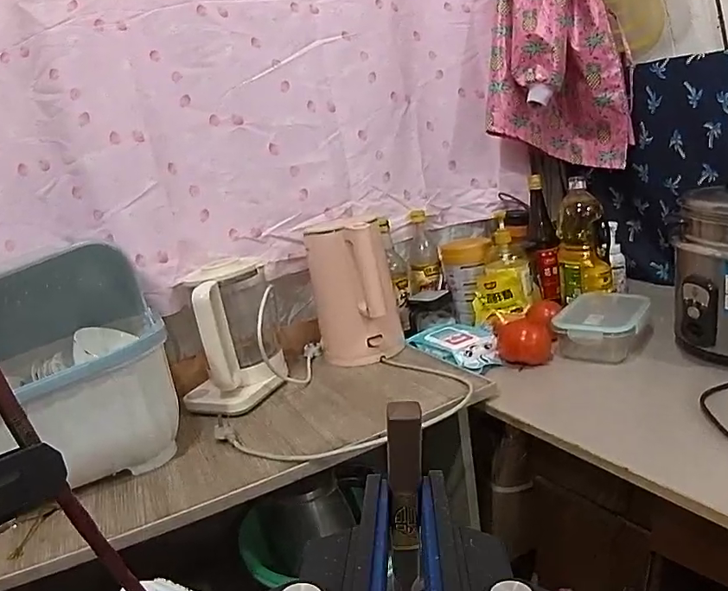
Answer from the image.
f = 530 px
**Say how far point [472, 437] is from point [348, 490]. Report lengths in inches.**
~9.7in

**What is the distance between the camera and point [472, 437]? Report lengths in inches.**
~36.6in

**what depth is point [710, 479] at
Report lengths in inches.**
~18.4in

**From this vantage point, how far off is point [189, 274]? Report lengths in inches.**
~34.6in

**Is point [356, 99] less than 79in out from the lens?**
Yep

**Need depth of point [110, 136] from the camera. Report lengths in inches.**
~31.5in

